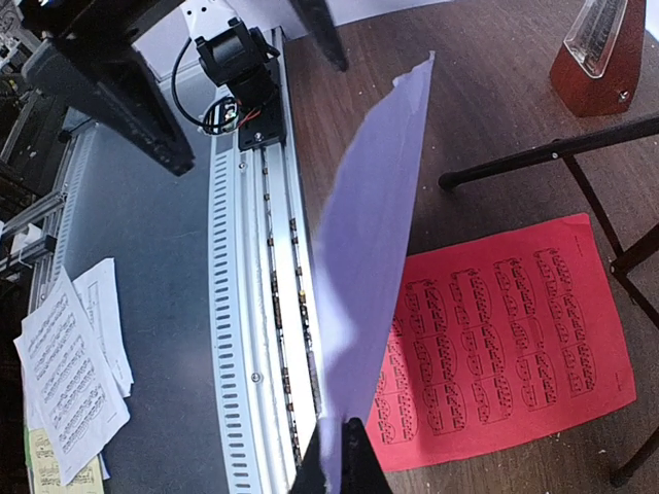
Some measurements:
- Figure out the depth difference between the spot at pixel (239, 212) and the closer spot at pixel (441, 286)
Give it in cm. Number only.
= 9.5
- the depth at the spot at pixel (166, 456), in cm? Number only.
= 32.4
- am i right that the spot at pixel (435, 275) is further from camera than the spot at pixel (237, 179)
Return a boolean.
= false
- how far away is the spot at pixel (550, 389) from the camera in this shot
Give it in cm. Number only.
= 26.6
